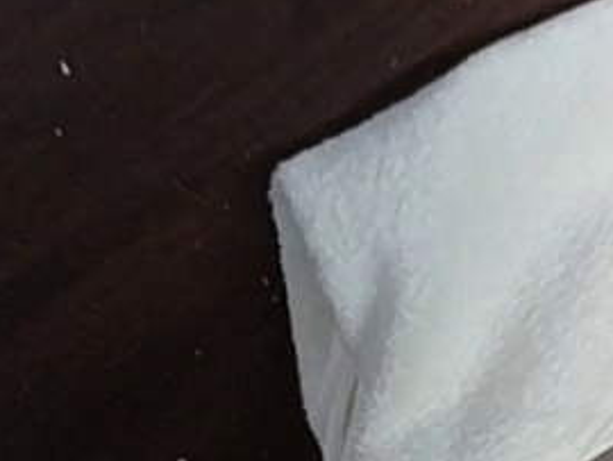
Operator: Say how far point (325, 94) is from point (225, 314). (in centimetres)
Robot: About 7.3 cm
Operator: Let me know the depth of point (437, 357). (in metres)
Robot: About 0.179 m
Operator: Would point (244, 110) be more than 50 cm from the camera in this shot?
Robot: Nope
